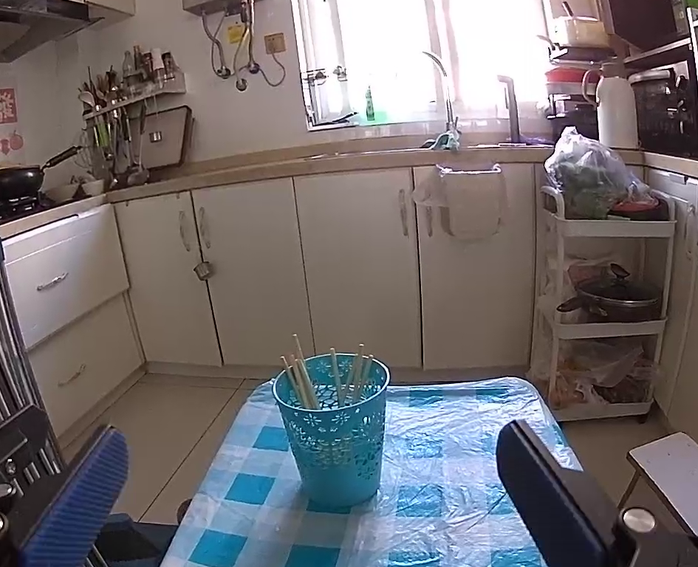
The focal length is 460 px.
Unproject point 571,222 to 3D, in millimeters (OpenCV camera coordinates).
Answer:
(551, -153, 1022)

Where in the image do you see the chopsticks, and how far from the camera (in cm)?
(334,362), 56.4 cm

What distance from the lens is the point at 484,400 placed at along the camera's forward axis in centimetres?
69.5

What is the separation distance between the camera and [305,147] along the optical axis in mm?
1871

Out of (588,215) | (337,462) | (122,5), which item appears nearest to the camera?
(337,462)

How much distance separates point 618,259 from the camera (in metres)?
1.217

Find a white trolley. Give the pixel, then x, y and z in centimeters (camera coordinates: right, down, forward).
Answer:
(602, 310), at (68.4, 6.5, 108.6)

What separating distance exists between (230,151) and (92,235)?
0.771 meters

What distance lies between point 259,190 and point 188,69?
0.914m

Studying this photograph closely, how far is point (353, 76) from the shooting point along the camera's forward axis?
71.33 inches

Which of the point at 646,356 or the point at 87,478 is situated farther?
the point at 646,356

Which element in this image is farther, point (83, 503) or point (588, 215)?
point (588, 215)

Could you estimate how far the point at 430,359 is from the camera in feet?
4.896

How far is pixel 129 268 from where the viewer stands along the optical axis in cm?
158.9

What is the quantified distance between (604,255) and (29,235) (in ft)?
5.650

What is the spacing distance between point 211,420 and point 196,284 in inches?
19.09

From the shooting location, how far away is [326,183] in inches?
54.14

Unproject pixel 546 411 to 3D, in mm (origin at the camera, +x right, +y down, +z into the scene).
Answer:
(310, 194, 637)

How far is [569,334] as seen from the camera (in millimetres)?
1116
